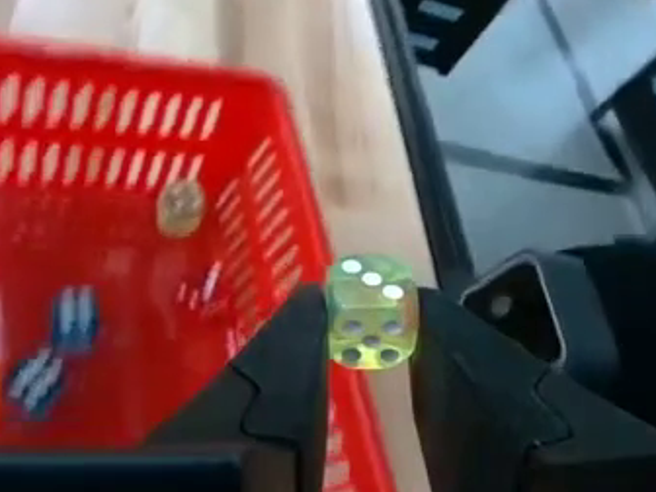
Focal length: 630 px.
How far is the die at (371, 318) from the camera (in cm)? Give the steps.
Actual size ≈ 1.9 cm
Endpoints: (371, 256), (371, 369)
Size in pixels = 369 − 256 = 113 px
Distance = focal length × actual size ÷ size in pixels = 630 × 1.9 ÷ 113 = 10.6 cm
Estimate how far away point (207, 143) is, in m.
0.225
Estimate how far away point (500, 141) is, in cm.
189.0
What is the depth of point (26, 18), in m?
0.265
